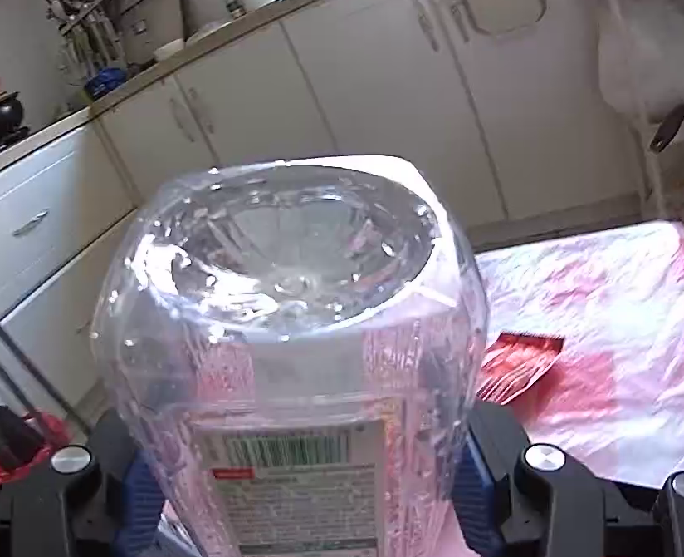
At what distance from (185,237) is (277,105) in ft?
4.062

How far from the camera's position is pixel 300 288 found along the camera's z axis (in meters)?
0.079

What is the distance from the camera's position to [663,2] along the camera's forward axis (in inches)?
25.96

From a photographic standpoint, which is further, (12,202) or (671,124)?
(12,202)

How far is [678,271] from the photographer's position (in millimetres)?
342

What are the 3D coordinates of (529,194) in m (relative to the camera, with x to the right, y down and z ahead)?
(0.452, -0.193, 1.158)

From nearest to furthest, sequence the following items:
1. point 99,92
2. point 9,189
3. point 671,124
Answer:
point 671,124 < point 9,189 < point 99,92

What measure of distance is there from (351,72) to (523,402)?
3.278ft

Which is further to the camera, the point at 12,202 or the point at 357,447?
the point at 12,202

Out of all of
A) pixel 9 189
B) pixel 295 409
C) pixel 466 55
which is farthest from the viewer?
pixel 9 189

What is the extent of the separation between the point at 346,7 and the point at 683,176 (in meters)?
0.834

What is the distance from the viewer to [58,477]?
74mm

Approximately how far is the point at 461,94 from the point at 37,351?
125.6cm

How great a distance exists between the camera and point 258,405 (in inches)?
2.81

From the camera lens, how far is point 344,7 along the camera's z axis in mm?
1048

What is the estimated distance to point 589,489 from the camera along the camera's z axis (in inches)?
2.92

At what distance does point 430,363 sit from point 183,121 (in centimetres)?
142.4

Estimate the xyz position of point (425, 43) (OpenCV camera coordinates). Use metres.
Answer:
(0.193, -0.519, 1.044)

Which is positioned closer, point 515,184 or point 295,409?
point 295,409

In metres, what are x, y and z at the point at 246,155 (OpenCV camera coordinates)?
(-0.259, -0.336, 1.350)

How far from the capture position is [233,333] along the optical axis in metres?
0.072

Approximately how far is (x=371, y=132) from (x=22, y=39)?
154.8cm

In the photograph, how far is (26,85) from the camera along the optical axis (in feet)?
5.386
